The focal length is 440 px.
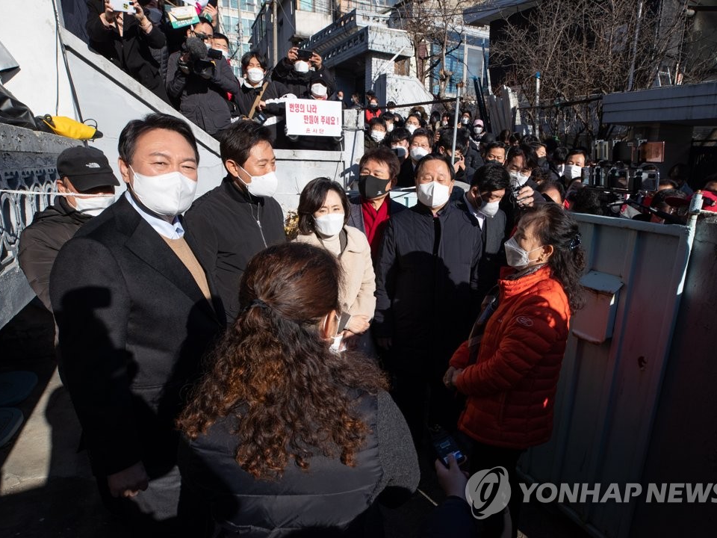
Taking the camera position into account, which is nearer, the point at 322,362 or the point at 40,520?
the point at 322,362

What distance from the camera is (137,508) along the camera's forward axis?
1.91 meters

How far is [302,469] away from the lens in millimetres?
1094

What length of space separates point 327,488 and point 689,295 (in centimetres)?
173

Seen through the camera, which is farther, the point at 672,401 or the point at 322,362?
the point at 672,401

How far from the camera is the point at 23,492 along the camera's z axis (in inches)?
110

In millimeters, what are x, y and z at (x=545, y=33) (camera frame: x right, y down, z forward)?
(5623, -7086, 13261)

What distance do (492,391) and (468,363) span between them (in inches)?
12.7

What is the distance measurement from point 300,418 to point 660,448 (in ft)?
5.97

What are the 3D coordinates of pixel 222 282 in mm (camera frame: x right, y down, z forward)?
(-763, 74, 2491)

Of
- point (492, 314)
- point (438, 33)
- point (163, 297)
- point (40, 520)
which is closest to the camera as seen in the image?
point (163, 297)

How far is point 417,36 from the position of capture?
19.1 m

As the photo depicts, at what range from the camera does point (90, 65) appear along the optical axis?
545 cm

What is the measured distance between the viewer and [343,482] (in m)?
1.11

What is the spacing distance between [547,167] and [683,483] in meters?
4.78

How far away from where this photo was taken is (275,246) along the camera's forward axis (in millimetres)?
1316

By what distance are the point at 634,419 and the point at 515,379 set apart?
2.41 feet

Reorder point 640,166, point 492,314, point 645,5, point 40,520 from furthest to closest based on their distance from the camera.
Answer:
point 645,5 → point 640,166 → point 40,520 → point 492,314

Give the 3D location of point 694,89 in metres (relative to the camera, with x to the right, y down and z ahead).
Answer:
(5.91, -3.16, 7.74)

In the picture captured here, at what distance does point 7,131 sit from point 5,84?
7.45ft

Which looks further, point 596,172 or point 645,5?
point 645,5

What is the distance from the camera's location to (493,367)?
191 cm

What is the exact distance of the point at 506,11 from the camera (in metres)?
18.2
